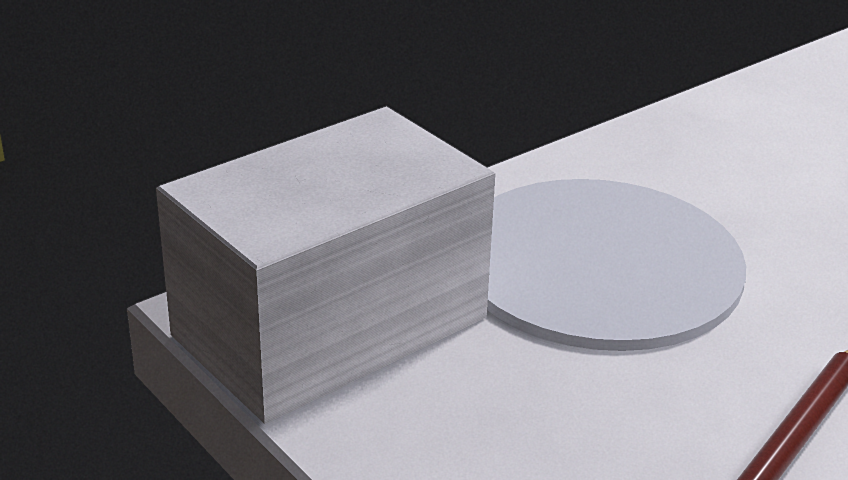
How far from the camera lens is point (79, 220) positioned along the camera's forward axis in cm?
200.3

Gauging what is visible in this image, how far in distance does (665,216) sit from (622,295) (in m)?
0.051

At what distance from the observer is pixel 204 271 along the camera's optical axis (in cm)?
36.2

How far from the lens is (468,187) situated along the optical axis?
376 mm

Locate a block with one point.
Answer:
[325, 257]

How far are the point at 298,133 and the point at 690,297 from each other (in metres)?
1.865

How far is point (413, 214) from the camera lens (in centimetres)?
36.6

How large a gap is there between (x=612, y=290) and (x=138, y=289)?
1.514m

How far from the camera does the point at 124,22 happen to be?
2601 mm

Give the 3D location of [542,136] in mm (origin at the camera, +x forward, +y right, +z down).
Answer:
(2257, 200, -175)

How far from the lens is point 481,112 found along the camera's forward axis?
2.324m

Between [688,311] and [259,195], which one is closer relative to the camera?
[259,195]

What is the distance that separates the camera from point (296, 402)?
36.9 cm

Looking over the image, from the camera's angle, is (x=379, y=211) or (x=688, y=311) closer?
(x=379, y=211)

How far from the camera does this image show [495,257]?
43.0cm

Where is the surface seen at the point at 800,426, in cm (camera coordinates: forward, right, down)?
(35.8, 10.1, 5.0)

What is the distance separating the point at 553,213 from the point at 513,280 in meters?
0.043

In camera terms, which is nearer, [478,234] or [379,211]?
[379,211]
